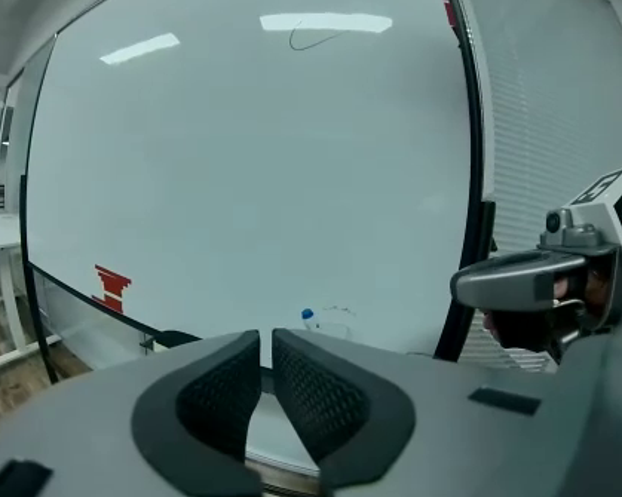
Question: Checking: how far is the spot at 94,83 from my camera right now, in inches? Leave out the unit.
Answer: 11.5

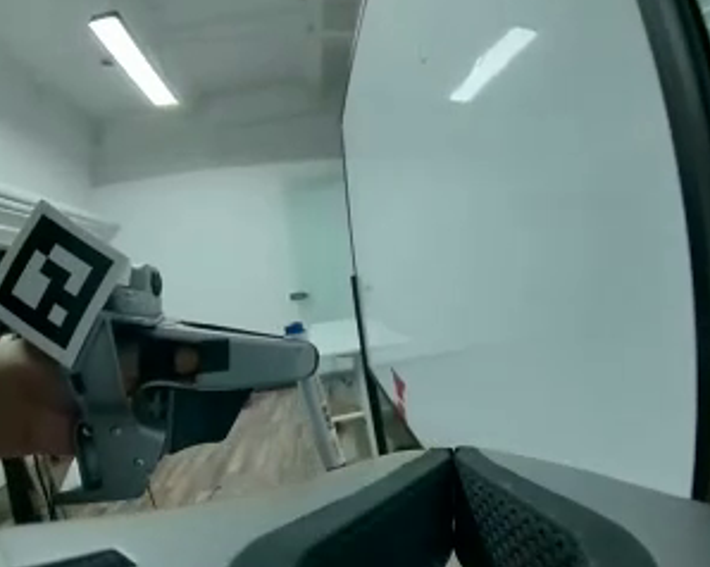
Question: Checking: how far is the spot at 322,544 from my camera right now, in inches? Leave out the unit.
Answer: 2.6

